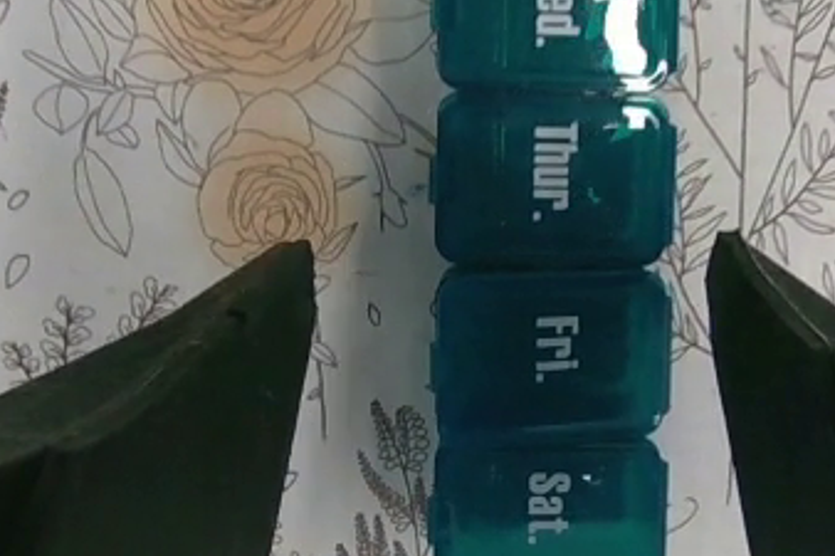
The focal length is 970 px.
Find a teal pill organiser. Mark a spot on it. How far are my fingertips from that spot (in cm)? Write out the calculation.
Where the fingertips would meet: pixel (510, 264), depth ~ 14.9 cm
Teal pill organiser: pixel (544, 6), depth ~ 15.7 cm
Ahead = object depth - fingertip depth = 15.7 - 14.9 = 0.8 cm
Right of the fingertips ~ 0.5 cm
Down from the fingertips ~ -4.1 cm
Total distance = sqrt(ahead**2 + right**2 + down**2) = sqrt(0.8**2 + 0.5**2 + (-4.1)**2) = 4.2 cm
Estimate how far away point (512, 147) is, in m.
0.158
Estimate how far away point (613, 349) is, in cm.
15.9
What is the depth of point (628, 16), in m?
0.159
